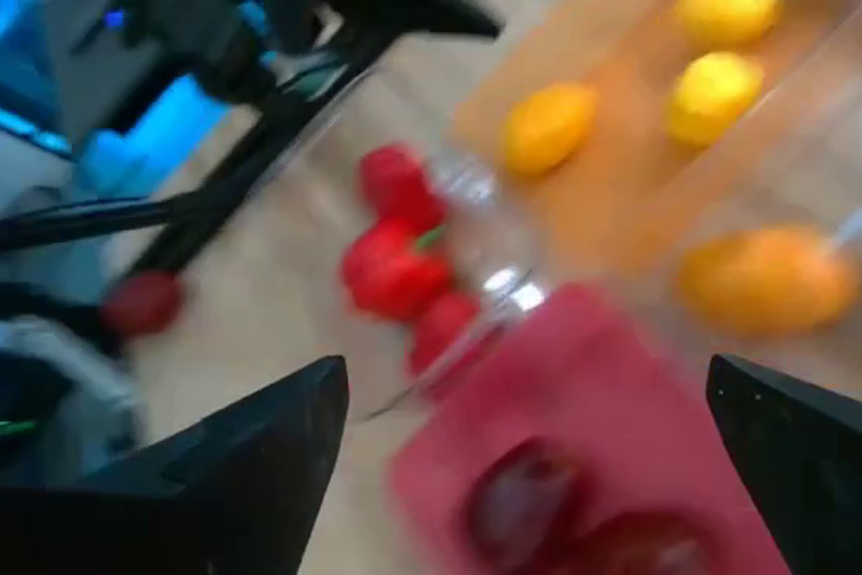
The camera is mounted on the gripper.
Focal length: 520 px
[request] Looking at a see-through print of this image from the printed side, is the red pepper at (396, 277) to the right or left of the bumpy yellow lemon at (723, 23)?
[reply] Left.
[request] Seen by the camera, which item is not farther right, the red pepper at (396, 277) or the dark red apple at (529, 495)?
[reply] The red pepper.
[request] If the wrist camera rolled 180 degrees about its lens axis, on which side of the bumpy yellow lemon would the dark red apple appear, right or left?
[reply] Right.
